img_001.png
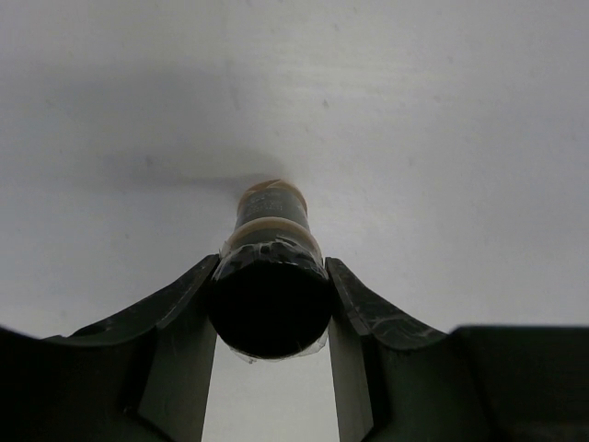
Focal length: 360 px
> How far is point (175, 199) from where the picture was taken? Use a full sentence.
From the viewpoint of this photo, point (175, 199) is 9.1 inches away.
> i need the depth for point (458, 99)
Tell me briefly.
The range from the camera to point (458, 99) is 8.9 inches.
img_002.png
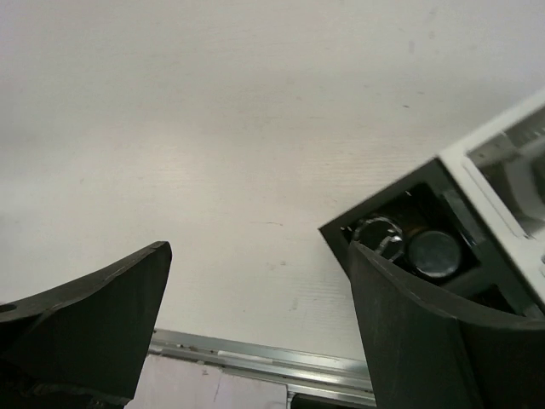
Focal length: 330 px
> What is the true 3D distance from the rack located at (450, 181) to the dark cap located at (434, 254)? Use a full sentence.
In the real scene, the rack located at (450, 181) and the dark cap located at (434, 254) are separated by 2.2 inches, point to point.
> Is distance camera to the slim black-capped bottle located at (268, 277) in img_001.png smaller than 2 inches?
Nope
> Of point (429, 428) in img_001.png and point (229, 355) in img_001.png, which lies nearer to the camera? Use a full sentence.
Checking point (429, 428) in img_001.png against point (229, 355) in img_001.png, the one with less depth is point (429, 428) in img_001.png.
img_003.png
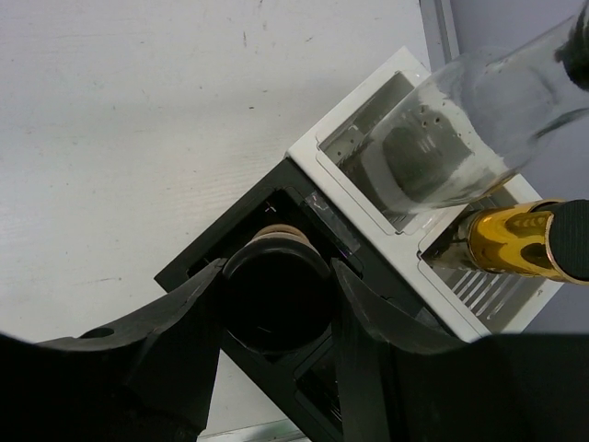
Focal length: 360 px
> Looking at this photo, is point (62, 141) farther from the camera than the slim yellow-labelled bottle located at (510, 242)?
Yep
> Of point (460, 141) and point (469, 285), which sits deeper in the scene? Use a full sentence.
Of the pair point (460, 141) and point (469, 285), the one farther out is point (469, 285).
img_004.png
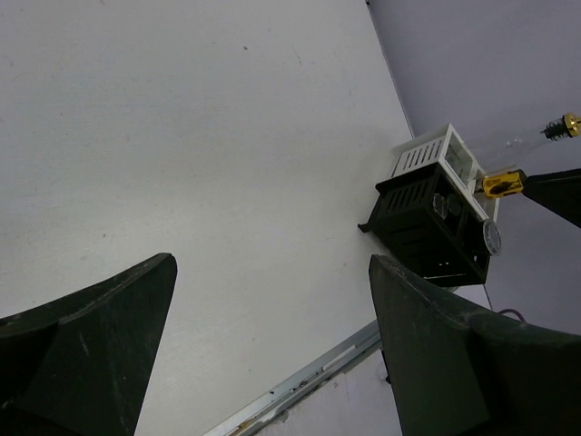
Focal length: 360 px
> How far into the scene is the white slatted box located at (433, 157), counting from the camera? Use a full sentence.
The picture puts the white slatted box located at (433, 157) at a depth of 24.1 inches.
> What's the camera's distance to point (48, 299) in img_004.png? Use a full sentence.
By my estimate, point (48, 299) in img_004.png is 13.3 inches from the camera.
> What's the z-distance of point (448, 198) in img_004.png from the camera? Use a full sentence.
From where the picture was taken, point (448, 198) in img_004.png is about 22.4 inches away.
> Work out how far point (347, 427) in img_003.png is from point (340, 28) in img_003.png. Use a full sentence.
Measured point to point, point (347, 427) in img_003.png and point (340, 28) in img_003.png are 14.5 inches apart.
